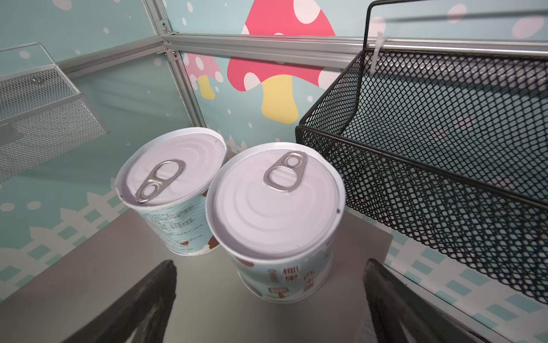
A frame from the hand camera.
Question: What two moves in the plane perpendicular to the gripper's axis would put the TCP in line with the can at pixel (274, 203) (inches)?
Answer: 0.2in right, 1.0in up

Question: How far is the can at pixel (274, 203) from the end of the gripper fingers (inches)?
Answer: 1.3in

